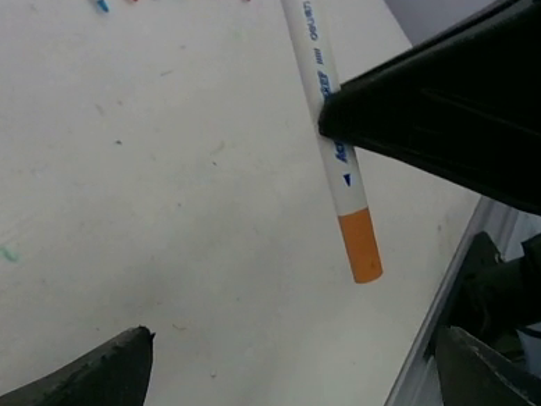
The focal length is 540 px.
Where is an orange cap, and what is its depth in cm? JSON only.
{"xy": [359, 249], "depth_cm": 20.5}
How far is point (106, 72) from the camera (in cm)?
31.6
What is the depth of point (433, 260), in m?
0.52
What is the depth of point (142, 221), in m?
0.30
